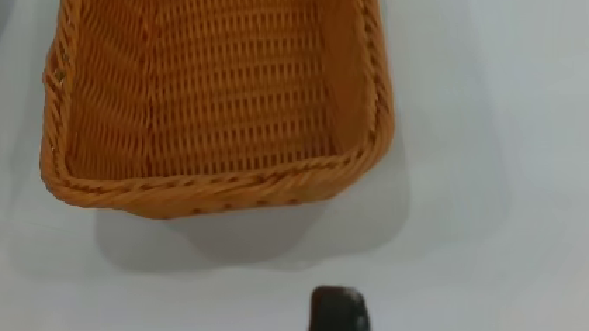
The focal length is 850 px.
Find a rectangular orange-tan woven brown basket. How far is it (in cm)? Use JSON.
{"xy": [215, 14], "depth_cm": 61.8}
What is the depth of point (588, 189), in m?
0.505
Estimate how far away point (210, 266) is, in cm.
51.8
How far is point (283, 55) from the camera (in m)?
0.587
